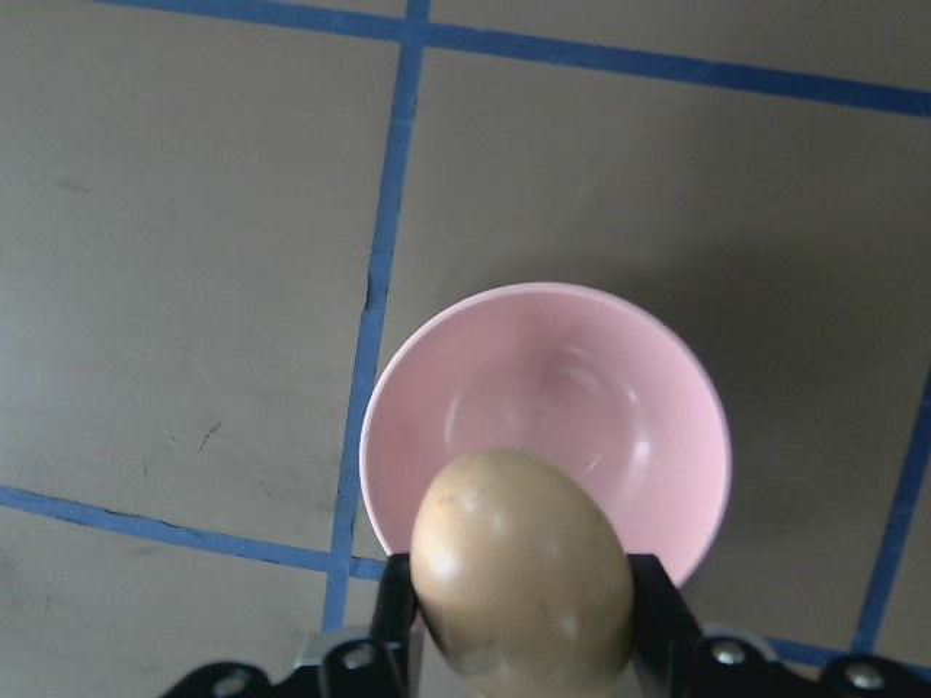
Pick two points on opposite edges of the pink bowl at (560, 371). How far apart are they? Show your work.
Physical size ≈ 13.0 cm
Opposite edges: (368, 407), (728, 445)
Size in the image = √((728 - 368)² + (445 - 407)²) = 362 px
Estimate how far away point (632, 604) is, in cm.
14.1
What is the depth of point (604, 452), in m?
0.289
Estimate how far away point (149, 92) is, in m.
0.295
